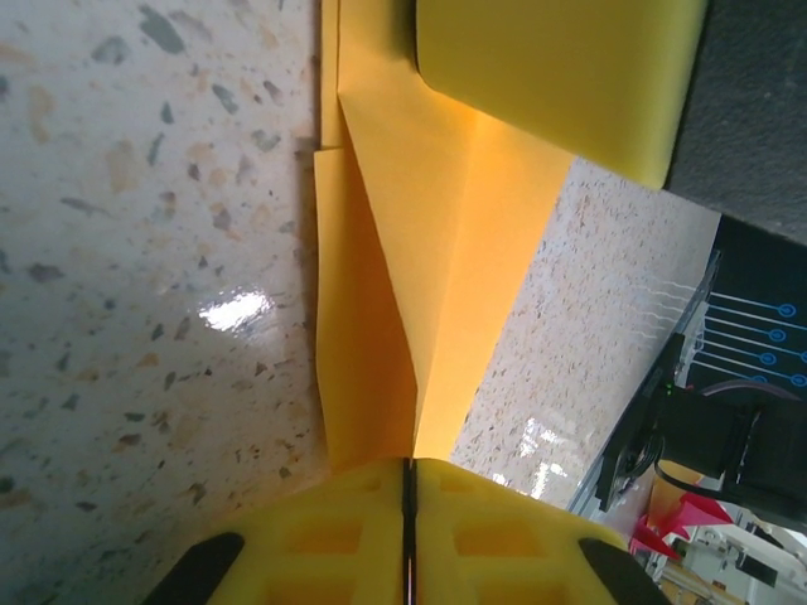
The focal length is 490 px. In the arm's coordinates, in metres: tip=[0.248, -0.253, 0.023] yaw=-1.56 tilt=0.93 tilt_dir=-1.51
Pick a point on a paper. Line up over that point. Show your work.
Paper: pixel (460, 189)
Going straight down, the gripper lands at: (378, 464)
Offset right in the picture ≈ 0.033 m
Offset up in the picture ≈ 0.048 m
Picture right, in the arm's axes = (cos(yaw), sin(yaw)) = (cos(-1.56), sin(-1.56)) = (0.011, -1.000)
Picture up, in the arm's axes = (-sin(yaw), cos(yaw)) = (1.000, 0.011)
Move = offset right × picture right + offset up × picture up = 0.033 × (0.011, -1.000) + 0.048 × (1.000, 0.011) = (0.048, -0.032) m
New position = tip + move = (0.248, -0.253) + (0.048, -0.032) = (0.296, -0.285) m
Length of the move = √(0.048² + (-0.032)²) = 0.058 m
Already lined up (within 0.02 m)? 0.058 ≥ 0.02, so no
